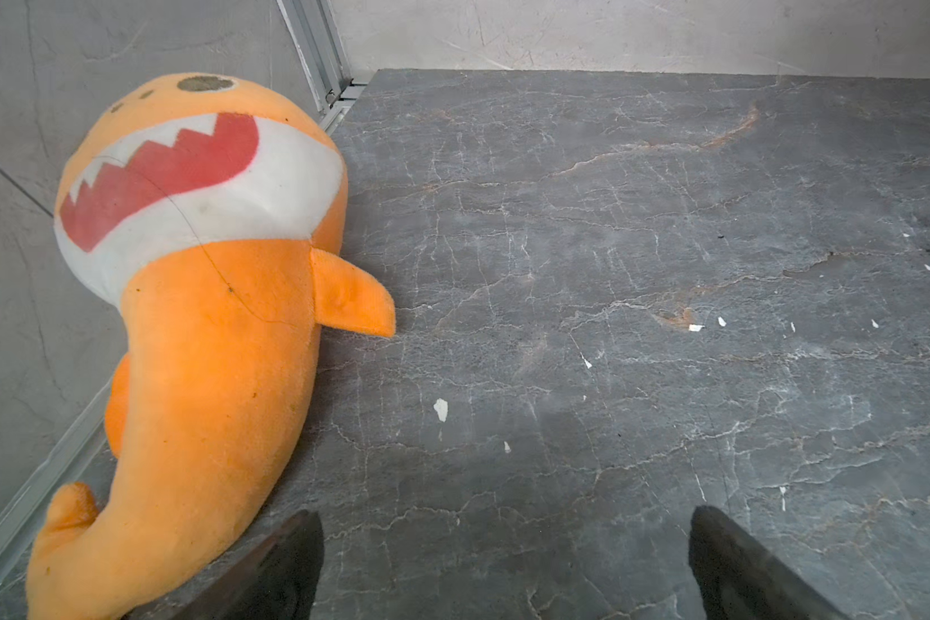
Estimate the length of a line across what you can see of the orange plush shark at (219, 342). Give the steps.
Real size: about 18.7 cm
Edges: (203, 568), (238, 78)
Apparent size = sqrt((238 - 203)^2 + (568 - 78)^2) = 491 px
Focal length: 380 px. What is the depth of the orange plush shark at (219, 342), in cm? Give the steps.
Depth = focal length * real size / apparent size = 380 * 18.7 / 491 = 14.5 cm
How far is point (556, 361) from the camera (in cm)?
18.2
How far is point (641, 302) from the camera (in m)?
0.20
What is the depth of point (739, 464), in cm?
15.2
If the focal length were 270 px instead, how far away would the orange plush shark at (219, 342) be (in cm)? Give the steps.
Depth = focal length * real size / apparent size = 270 * 18.7 / 491 = 10.3 cm
